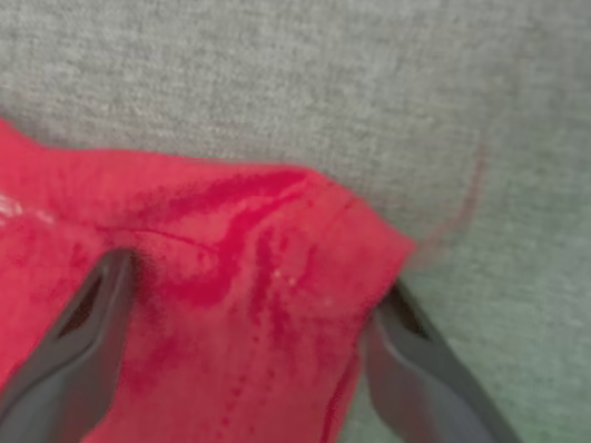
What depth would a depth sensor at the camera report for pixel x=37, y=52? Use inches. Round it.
Its depth is about 4 inches.
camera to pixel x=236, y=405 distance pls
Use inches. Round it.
Close to 4 inches.
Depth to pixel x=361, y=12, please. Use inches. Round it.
Depth: 4 inches.
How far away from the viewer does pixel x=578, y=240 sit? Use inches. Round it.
Depth: 4 inches.
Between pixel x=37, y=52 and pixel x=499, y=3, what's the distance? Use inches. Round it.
Just about 3 inches.
